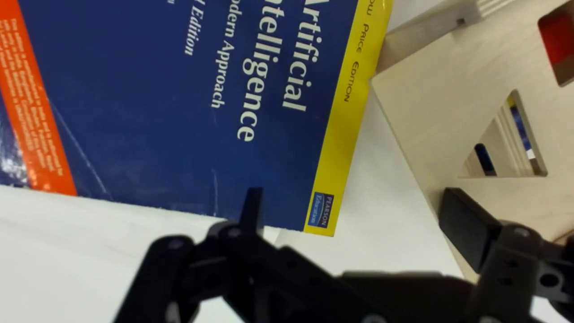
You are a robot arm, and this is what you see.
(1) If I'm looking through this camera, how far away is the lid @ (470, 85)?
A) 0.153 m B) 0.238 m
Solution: A
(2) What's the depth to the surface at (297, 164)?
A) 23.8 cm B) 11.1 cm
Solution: A
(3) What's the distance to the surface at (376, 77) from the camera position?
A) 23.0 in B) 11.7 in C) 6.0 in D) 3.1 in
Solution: C
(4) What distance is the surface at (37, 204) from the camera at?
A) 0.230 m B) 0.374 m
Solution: A
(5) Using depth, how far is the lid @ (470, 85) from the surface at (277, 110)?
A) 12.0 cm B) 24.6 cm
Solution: A
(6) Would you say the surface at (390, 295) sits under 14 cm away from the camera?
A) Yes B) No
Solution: A
